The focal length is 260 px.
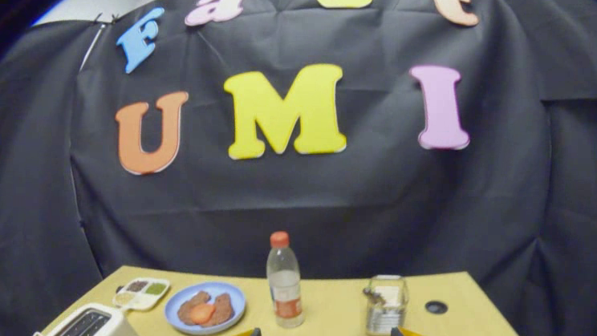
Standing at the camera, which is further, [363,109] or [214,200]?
[214,200]

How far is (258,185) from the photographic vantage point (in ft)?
2.61

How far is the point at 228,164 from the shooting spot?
80.7 cm

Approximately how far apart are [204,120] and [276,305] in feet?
2.21

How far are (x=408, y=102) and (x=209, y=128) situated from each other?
0.62 m

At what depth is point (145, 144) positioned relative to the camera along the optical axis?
0.82 meters

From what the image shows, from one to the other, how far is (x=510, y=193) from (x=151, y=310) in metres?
1.16

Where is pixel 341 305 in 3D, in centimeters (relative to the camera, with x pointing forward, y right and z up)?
(50.9, 9.4, -36.1)

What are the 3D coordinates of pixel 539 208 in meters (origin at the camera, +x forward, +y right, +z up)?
(0.594, 0.833, -0.103)

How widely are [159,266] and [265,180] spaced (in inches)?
22.18

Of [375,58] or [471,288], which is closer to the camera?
[471,288]

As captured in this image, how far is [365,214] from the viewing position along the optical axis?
0.75m

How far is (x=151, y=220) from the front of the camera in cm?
81.2

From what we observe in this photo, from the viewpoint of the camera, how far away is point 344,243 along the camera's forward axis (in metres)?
0.76

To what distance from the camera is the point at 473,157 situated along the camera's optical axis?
676 millimetres

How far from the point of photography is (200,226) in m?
0.81
